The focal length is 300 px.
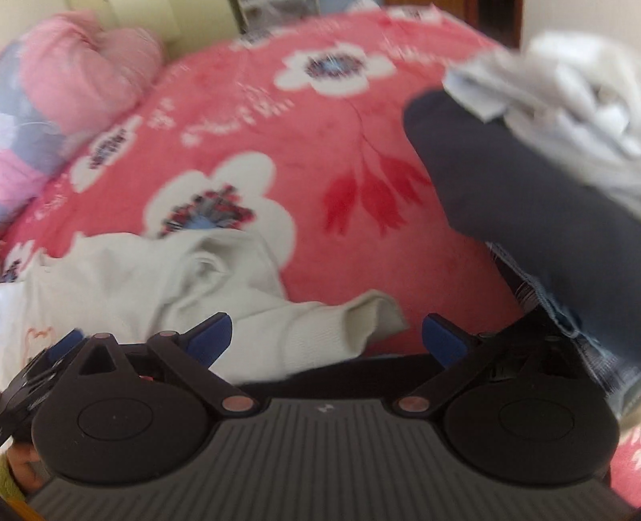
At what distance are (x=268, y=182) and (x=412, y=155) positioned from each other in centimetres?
16.5

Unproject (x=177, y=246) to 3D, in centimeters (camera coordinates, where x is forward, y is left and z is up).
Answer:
(27.4, 14.8, 0.1)

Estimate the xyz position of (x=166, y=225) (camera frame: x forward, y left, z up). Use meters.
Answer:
(0.331, 0.196, 0.028)

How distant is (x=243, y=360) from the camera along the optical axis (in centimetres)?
17.4

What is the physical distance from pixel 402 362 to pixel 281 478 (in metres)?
0.144

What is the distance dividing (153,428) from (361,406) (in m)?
0.043

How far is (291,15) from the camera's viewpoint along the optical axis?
4.241ft

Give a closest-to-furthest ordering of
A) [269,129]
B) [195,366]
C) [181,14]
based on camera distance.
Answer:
[195,366] < [269,129] < [181,14]

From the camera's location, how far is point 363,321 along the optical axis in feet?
0.533

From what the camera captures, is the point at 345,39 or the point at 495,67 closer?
the point at 495,67

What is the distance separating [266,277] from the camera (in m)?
0.260

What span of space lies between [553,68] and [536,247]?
0.288 feet

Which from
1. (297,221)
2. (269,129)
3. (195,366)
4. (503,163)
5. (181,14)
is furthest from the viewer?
(181,14)

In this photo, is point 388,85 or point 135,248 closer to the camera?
point 135,248

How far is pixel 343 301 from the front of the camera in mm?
237

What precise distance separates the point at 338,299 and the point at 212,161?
0.881ft

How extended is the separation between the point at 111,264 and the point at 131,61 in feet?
2.406

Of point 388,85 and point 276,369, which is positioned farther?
point 388,85

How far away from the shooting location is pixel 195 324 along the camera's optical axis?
0.245m

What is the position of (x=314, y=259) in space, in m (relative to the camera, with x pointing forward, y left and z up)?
(0.263, 0.010, -0.010)

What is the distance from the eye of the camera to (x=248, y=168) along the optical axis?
1.153 ft

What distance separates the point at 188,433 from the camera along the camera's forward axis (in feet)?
0.146

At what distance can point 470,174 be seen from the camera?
0.135 meters
